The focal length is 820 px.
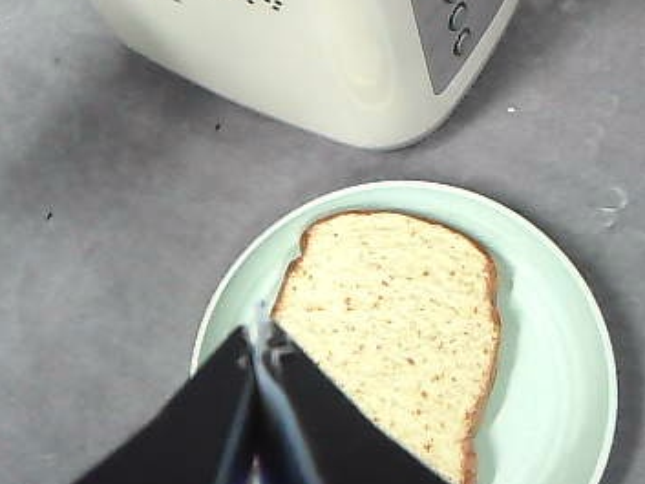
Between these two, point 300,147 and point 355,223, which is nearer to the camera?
point 355,223

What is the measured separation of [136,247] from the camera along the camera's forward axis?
0.488 m

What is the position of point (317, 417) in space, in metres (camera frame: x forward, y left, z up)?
(0.099, 0.001, -0.021)

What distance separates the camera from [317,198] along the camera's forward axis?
44.8 cm

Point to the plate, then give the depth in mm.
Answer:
[556,391], 397 mm

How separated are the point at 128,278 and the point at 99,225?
0.143 ft

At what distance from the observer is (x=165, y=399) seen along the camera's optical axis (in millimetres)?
448

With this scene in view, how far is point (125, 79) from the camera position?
1.776ft

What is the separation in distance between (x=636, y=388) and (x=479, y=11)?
194 millimetres

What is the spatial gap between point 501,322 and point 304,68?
0.517ft

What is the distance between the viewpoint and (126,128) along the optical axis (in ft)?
1.721

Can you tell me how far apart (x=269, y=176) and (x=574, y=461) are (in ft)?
0.729

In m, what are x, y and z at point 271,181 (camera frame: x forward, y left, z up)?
(0.483, 0.030, 0.036)

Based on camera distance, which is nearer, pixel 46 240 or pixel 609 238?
pixel 609 238

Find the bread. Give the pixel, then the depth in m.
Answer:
[401, 327], 0.406 m

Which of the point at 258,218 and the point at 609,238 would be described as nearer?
the point at 609,238

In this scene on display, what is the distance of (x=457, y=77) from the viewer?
0.431 m

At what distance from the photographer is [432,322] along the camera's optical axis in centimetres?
40.5

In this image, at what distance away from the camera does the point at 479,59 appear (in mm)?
444
